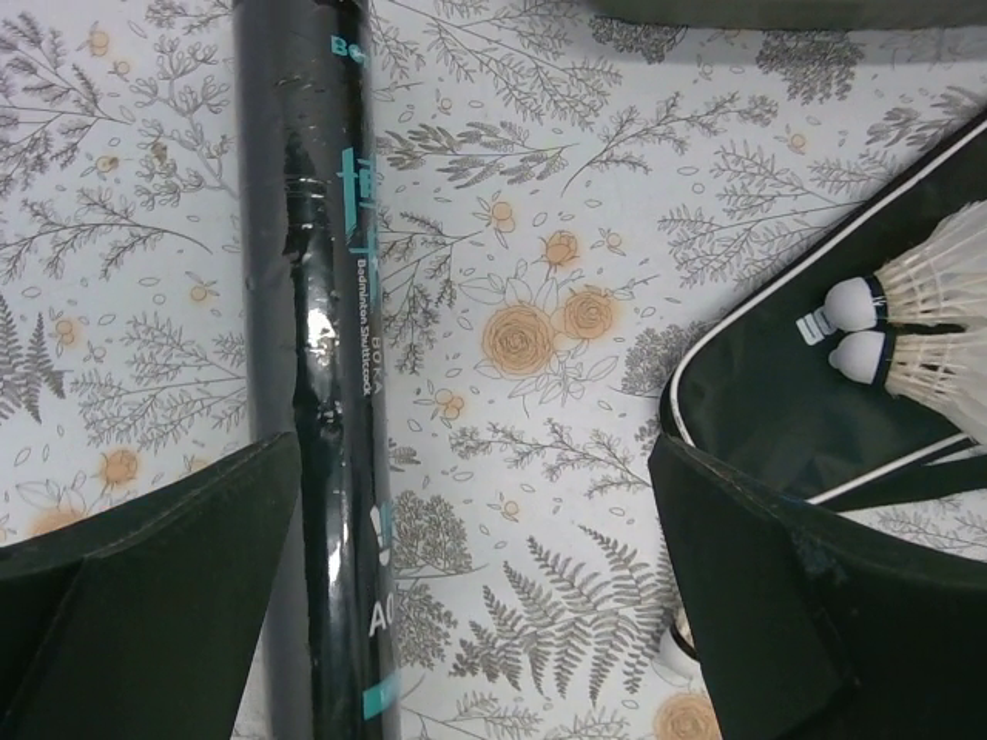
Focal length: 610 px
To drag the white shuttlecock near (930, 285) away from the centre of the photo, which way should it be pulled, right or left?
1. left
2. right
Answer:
2. right
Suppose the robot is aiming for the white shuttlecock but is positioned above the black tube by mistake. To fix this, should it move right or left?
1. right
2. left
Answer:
1. right
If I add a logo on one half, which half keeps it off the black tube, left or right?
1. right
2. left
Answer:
1. right
